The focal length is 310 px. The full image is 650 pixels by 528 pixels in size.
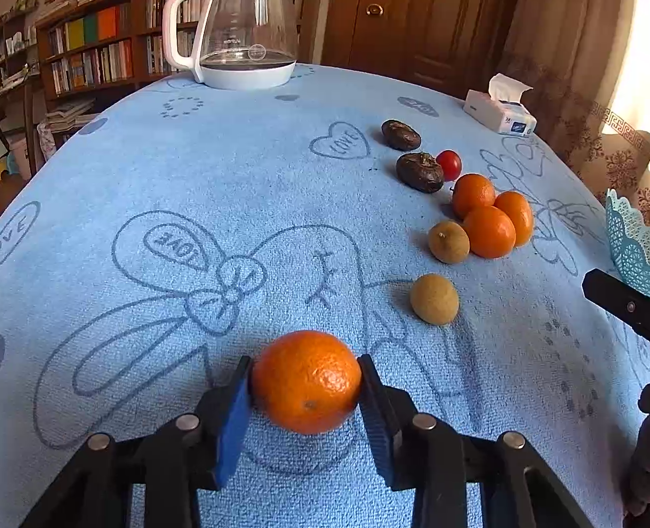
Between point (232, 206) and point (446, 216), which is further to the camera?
point (446, 216)

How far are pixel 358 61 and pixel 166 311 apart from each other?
1475 mm

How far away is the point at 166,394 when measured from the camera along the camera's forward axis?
0.105 meters

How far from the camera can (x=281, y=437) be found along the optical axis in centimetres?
10.5

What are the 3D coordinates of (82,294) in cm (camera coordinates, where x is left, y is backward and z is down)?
(12.7, -12.4, 1.4)

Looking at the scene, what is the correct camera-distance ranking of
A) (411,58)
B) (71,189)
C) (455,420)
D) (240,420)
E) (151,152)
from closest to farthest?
(240,420) < (455,420) < (71,189) < (151,152) < (411,58)

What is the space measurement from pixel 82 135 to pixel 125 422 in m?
0.300

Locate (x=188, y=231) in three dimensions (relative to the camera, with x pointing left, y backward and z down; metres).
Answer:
(0.082, -0.172, -0.021)

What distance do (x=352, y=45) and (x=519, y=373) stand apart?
147.9 cm

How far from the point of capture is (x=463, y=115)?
17.79 inches

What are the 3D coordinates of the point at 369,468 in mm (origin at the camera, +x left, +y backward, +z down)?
(-19, -102, 81)

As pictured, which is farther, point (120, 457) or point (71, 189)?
point (71, 189)

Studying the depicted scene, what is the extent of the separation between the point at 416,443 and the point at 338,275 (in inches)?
4.28

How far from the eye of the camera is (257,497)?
88mm

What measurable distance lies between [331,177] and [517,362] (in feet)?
0.606

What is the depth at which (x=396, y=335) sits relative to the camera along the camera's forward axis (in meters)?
0.146

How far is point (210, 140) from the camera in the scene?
248 millimetres

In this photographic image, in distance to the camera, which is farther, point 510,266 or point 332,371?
point 510,266

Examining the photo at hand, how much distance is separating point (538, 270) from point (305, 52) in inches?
50.48

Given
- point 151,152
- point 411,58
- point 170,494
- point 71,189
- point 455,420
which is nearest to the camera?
point 170,494

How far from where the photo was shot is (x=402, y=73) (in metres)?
1.220

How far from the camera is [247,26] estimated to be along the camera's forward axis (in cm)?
32.0

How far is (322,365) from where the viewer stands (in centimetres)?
9.7
